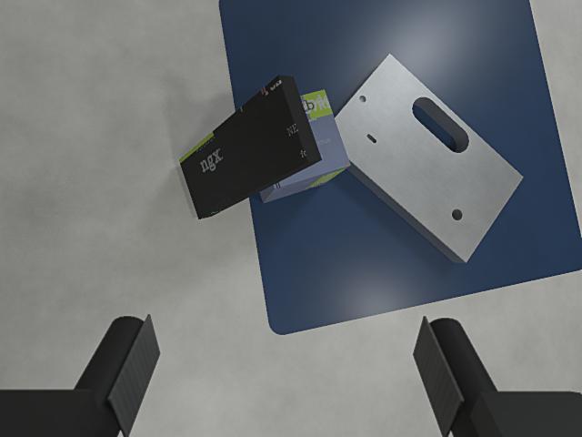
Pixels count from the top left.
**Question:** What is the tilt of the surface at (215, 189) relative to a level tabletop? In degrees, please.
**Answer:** 57

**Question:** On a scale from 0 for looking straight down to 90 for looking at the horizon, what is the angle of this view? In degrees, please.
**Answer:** 12

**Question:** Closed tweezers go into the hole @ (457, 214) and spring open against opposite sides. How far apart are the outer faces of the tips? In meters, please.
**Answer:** 0.012

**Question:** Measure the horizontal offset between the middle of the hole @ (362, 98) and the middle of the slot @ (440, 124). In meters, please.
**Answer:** 0.091

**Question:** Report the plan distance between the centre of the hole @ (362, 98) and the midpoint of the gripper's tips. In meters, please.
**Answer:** 0.218

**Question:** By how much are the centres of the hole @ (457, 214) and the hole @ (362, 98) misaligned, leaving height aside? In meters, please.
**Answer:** 0.157

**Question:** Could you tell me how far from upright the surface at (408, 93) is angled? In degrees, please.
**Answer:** 90

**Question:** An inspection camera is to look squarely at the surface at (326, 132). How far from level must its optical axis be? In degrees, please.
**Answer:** 90

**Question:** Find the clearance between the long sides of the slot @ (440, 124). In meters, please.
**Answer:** 0.030

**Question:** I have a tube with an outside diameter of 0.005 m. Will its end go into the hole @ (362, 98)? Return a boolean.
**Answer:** True

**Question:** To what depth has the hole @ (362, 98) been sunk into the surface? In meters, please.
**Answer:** 0.003

